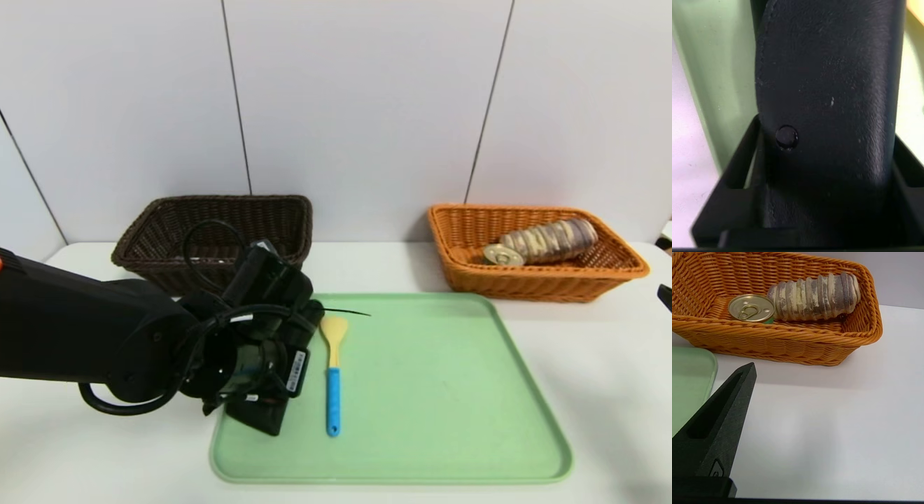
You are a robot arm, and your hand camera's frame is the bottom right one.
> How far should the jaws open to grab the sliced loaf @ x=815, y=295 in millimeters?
67 mm
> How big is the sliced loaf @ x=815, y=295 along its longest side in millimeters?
135 mm
